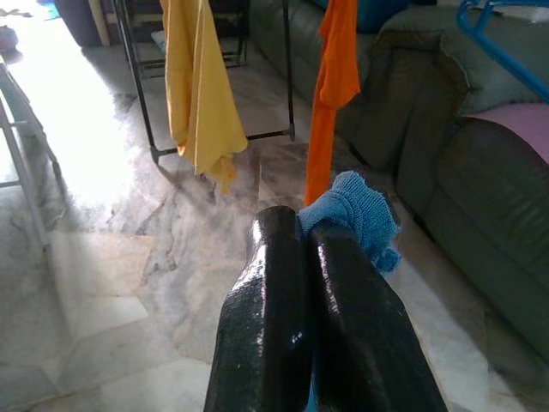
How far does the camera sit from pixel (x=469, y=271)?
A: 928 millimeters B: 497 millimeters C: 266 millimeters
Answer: A
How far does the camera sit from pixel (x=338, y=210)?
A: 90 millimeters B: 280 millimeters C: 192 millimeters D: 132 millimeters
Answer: A
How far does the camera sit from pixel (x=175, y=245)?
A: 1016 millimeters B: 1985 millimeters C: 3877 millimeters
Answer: A
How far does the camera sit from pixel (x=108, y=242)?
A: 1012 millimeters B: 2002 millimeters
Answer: A
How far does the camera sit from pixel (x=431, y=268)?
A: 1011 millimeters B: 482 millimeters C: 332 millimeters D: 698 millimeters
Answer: A
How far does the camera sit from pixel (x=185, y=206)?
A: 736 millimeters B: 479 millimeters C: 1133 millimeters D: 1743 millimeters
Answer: C
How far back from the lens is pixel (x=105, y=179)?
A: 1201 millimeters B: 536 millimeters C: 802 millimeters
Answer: A
